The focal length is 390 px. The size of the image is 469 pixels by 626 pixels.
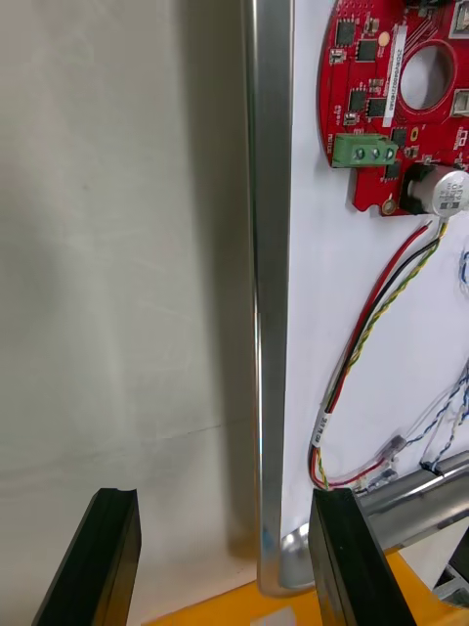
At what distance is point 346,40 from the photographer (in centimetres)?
11.8

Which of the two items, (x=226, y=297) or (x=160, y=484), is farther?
(x=160, y=484)

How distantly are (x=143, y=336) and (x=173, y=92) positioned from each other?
8.2cm

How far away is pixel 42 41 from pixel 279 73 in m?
0.060

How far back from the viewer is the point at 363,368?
19.9 cm

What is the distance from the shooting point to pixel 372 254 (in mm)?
166

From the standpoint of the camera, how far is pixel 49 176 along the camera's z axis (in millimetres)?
109

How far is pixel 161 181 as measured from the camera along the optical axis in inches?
4.77

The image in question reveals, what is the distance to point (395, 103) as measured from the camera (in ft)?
0.431

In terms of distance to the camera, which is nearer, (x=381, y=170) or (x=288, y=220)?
(x=288, y=220)

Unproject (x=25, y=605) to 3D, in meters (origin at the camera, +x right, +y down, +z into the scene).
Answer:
(-0.100, 0.146, 0.191)

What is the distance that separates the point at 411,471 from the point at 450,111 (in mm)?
231

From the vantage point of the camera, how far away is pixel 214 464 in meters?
0.196

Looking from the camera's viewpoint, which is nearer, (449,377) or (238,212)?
(238,212)

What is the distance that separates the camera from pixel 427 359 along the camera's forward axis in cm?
21.6

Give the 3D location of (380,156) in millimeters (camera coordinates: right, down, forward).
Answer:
(54, -55, 135)

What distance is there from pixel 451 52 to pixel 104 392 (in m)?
0.172
